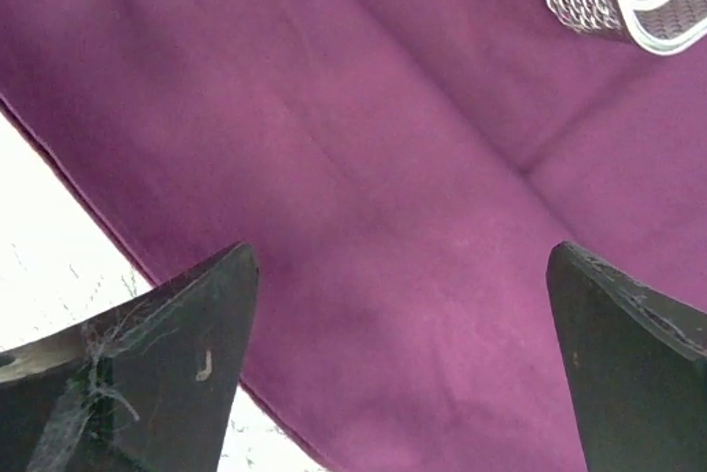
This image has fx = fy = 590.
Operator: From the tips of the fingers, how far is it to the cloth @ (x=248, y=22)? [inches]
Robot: 5.7 inches
